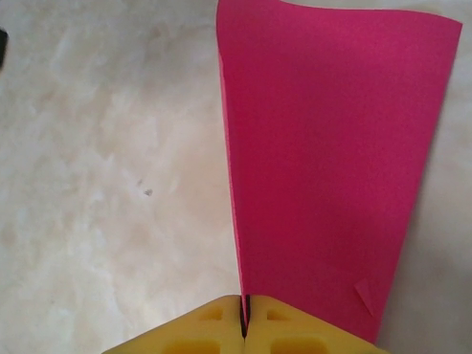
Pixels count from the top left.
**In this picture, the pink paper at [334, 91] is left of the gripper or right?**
right

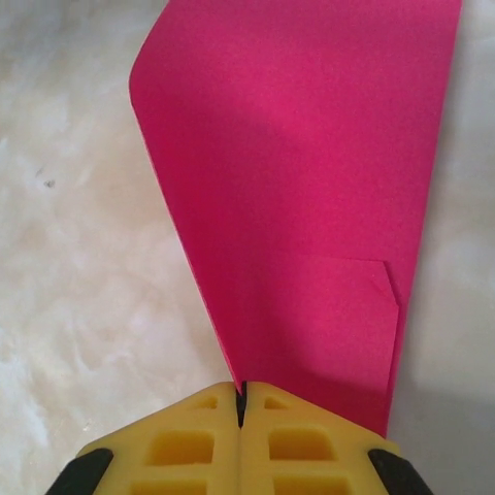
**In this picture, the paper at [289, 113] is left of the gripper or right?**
right

